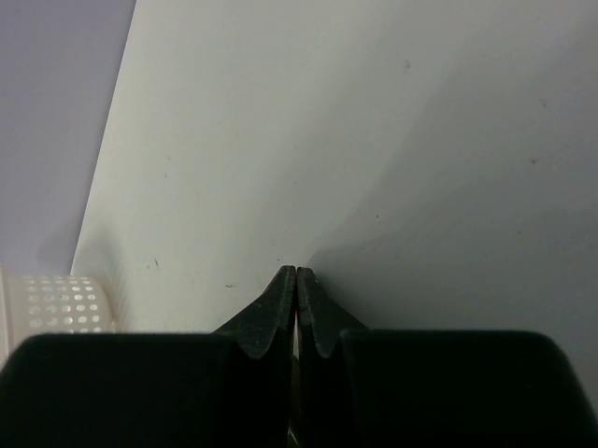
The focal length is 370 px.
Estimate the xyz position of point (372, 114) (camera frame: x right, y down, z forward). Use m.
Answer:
(0.026, -0.037, 0.126)

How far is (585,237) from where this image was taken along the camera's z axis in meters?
0.084

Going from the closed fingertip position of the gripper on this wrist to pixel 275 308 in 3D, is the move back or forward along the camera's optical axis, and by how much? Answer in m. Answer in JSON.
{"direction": "back", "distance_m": 0.053}

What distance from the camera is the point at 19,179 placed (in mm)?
381

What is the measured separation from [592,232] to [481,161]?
3.1cm

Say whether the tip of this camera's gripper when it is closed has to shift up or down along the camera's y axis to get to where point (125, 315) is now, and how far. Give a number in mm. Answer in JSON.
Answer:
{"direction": "down", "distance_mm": 66}

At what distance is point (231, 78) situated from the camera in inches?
7.44

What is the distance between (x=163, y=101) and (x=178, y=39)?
1.69 inches

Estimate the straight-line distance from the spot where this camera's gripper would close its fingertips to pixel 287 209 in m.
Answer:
0.027

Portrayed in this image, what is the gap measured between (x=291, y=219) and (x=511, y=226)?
0.282 feet

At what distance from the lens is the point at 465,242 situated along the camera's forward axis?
10.4 cm

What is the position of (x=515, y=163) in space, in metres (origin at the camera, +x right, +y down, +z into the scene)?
(0.056, -0.015, 0.094)

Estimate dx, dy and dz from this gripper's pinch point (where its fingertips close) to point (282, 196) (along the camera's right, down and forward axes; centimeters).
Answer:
(-0.3, -3.0, 1.3)

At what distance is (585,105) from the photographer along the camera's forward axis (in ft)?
0.271

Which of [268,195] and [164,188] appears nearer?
[268,195]

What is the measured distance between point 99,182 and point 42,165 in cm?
6.1

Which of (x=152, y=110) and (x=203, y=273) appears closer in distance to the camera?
(x=203, y=273)

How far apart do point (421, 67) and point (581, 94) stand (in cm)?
4.3

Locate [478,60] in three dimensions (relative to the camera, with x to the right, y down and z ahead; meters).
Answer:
(0.050, -0.044, 0.099)

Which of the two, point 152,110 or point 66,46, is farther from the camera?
point 66,46

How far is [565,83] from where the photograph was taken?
0.085m

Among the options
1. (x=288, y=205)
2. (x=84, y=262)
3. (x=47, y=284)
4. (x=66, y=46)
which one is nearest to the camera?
(x=288, y=205)

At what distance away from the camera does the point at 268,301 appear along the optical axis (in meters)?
0.102

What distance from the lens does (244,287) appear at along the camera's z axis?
187mm

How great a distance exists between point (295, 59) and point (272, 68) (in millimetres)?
15

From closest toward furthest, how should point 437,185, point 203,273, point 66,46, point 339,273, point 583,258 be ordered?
1. point 583,258
2. point 437,185
3. point 339,273
4. point 203,273
5. point 66,46

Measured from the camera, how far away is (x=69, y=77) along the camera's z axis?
0.321 meters
